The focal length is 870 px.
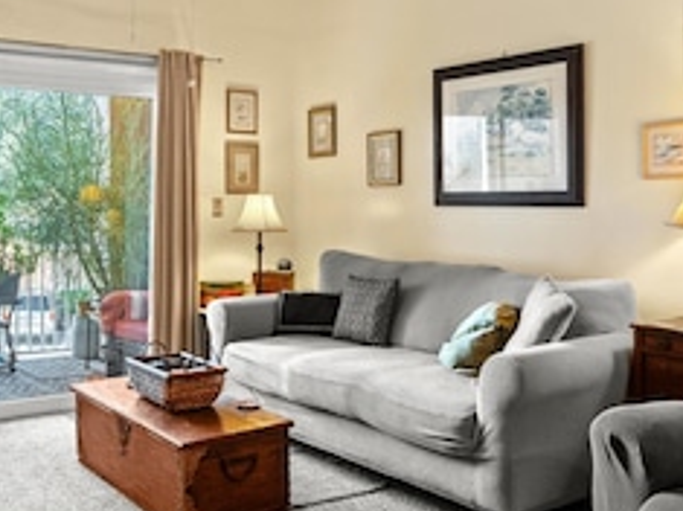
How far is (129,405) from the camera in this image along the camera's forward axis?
3476 millimetres

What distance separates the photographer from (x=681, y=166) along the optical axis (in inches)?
147

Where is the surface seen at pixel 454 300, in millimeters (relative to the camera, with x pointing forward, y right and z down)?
(4280, 528, 207)

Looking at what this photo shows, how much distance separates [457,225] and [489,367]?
1.71 metres

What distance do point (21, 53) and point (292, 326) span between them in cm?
214

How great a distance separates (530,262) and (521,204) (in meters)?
0.29

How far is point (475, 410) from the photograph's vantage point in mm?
3187

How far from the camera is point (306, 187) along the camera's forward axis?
577cm

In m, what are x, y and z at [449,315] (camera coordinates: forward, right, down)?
(4.26, 0.50, 0.28)

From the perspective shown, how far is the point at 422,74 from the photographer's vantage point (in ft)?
16.1

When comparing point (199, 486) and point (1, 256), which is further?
point (1, 256)

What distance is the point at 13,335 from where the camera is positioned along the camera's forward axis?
4777 mm

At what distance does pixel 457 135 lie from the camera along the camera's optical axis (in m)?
4.71

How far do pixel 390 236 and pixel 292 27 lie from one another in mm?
1673

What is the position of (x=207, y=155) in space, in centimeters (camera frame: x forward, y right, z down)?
(541, -87, -65)

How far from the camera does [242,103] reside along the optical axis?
552 centimetres

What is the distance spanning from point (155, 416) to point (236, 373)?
1.15 metres

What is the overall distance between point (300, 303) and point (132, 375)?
4.59ft

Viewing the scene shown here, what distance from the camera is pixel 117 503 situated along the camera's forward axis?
344cm
